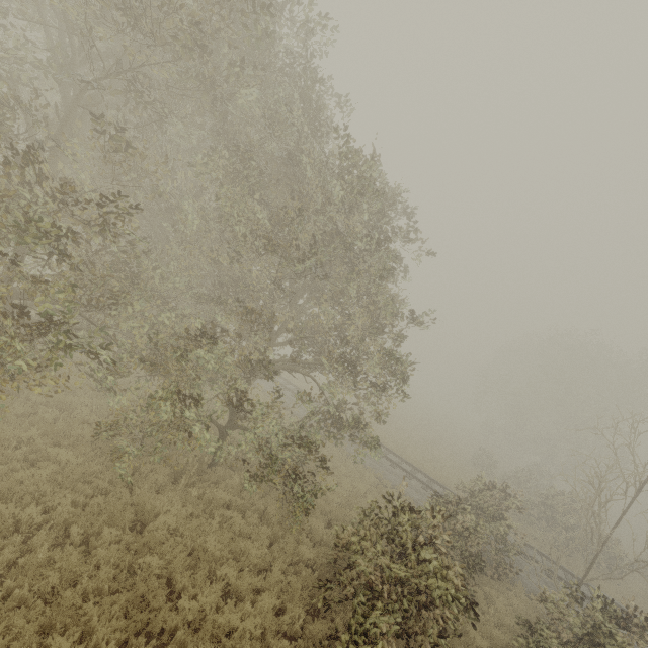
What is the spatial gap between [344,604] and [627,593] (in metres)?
19.0

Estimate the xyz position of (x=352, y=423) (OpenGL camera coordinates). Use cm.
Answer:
(91, -315, -1024)

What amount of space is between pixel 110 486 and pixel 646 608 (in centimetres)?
2647

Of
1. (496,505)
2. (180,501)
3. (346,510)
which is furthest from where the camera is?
(496,505)

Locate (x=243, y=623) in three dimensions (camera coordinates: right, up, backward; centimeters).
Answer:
(-164, -611, -662)

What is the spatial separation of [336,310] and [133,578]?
8.18 metres

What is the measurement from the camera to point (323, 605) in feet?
25.2

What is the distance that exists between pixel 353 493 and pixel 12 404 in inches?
501

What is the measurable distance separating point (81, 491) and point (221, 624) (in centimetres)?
473

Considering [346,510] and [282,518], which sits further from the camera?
[346,510]

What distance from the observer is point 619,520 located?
11305 mm

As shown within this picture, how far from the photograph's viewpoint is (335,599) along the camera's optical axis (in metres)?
7.77

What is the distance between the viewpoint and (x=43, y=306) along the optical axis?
211 inches

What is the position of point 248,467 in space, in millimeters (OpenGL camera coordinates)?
(-2716, -5158, -11664)

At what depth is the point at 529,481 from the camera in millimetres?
26078

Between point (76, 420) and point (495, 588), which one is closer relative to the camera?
point (76, 420)

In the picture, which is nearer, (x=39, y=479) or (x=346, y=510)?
(x=39, y=479)

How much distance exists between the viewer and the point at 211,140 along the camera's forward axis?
8977 millimetres

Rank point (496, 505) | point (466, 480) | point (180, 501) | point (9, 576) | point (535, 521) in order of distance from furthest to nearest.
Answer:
1. point (466, 480)
2. point (535, 521)
3. point (496, 505)
4. point (180, 501)
5. point (9, 576)

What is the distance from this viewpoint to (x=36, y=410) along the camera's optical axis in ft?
32.7

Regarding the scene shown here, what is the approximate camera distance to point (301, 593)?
835 centimetres

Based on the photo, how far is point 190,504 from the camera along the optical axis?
30.3ft
